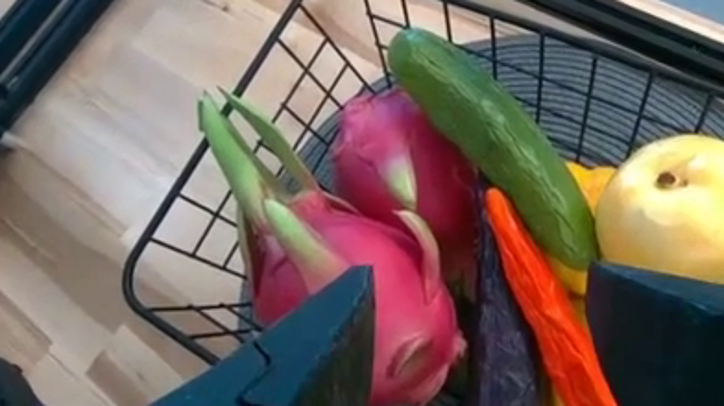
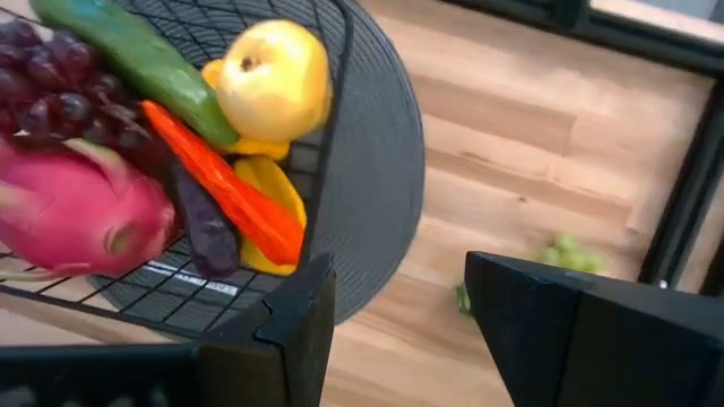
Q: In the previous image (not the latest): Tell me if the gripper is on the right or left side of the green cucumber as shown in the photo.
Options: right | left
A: left
